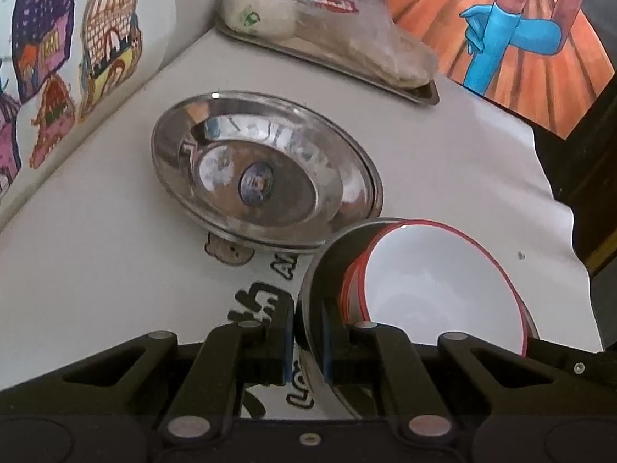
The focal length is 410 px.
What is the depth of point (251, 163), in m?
0.305
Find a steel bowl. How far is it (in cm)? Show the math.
Location: (267, 174)
Endpoints: (152, 138), (380, 207)
Span in the image = √((380 - 152)² + (207 - 138)²) = 238 px
True span ≈ 16.2 cm
Distance = focal length · true span / span in the image = 410 · 16.2 / 238 = 27.9 cm
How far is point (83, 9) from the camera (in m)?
0.205
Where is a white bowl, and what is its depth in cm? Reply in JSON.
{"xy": [429, 280], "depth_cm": 17.9}
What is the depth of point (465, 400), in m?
0.075
